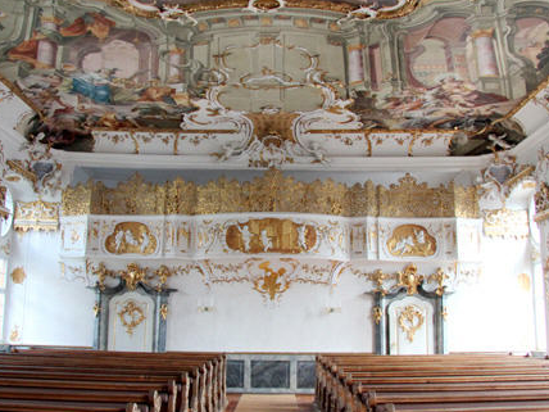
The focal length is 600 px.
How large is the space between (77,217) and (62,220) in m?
0.54

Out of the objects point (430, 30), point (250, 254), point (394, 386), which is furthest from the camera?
point (250, 254)

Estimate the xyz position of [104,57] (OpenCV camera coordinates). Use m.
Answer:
(-3.62, -3.17, 12.77)

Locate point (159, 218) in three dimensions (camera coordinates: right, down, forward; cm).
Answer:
(-314, 35, 1636)

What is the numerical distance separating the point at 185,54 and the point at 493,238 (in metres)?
10.2

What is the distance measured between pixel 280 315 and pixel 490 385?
985 centimetres

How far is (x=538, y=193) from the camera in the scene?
14.6m

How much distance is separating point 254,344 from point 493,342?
22.2 feet

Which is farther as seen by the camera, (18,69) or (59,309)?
(59,309)

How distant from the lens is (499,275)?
17200mm

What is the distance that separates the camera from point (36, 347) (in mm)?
16448

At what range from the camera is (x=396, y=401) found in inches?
254

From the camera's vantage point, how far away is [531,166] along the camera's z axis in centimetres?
1500

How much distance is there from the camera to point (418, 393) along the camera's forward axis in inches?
279

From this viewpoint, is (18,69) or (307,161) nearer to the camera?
(18,69)

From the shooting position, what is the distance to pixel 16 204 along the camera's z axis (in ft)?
56.6

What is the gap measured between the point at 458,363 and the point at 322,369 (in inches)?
110

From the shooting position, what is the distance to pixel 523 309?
17.1m

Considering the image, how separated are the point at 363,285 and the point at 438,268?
2.13 meters

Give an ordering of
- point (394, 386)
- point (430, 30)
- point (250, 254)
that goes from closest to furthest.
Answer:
point (394, 386), point (430, 30), point (250, 254)

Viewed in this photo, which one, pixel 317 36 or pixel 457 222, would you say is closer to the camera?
pixel 317 36

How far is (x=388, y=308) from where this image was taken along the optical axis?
55.5 ft

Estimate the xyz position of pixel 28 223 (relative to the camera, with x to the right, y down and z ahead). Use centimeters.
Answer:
(-709, 52, 1726)
